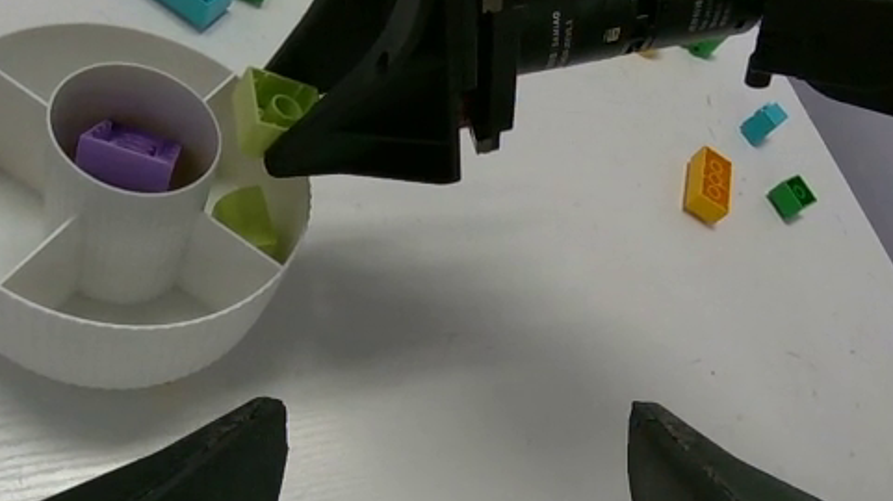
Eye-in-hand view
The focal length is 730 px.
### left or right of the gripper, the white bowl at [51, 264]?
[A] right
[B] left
B

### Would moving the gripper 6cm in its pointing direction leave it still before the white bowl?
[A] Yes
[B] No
A

